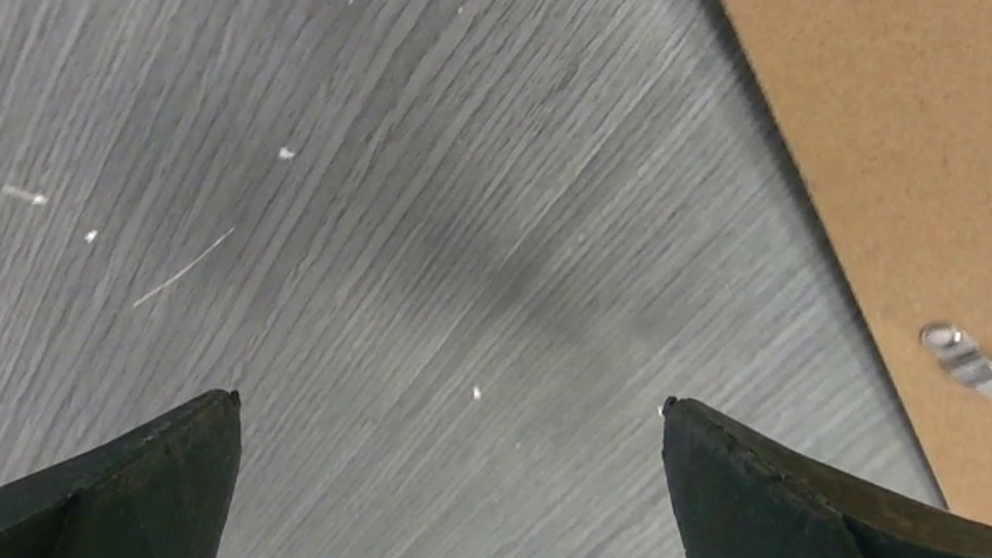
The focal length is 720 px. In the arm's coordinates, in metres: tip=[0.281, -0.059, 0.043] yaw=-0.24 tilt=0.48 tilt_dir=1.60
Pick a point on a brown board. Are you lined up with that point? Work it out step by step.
Brown board: at (953, 42)
Where the gripper would land: (468, 349)
Gap right in the image ~ 0.087 m
Gap up in the image ~ 0.071 m
Image right, in the arm's axes = (cos(yaw), sin(yaw)) = (cos(-0.24), sin(-0.24)) = (0.971, -0.238)
Image up, in the arm's axes = (-sin(yaw), cos(yaw)) = (0.238, 0.971)
Move = gap right * image right + gap up * image up = 0.087 * (0.971, -0.238) + 0.071 * (0.238, 0.971) = (0.101, 0.048) m
New position = tip + move = (0.281, -0.059) + (0.101, 0.048) = (0.382, -0.011) m
Distance to move = sqrt(0.101**2 + 0.048**2) = 0.112 m
Lined up (within 0.02 m)? 0.112 >= 0.02, so no
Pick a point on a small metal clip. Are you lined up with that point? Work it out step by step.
Small metal clip: at (962, 359)
Where the gripper would land: (468, 349)
Gap right in the image ~ 0.108 m
Gap up in the image ~ 0.007 m
Image right, in the arm's axes = (cos(yaw), sin(yaw)) = (cos(-0.24), sin(-0.24)) = (0.971, -0.238)
Image up, in the arm's axes = (-sin(yaw), cos(yaw)) = (0.238, 0.971)
Move = gap right * image right + gap up * image up = 0.108 * (0.971, -0.238) + 0.007 * (0.238, 0.971) = (0.107, -0.019) m
New position = tip + move = (0.281, -0.059) + (0.107, -0.019) = (0.388, -0.078) m
Distance to move = sqrt(0.107**2 + (-0.019)**2) = 0.109 m
Lined up (within 0.02 m)? 0.109 >= 0.02, so no
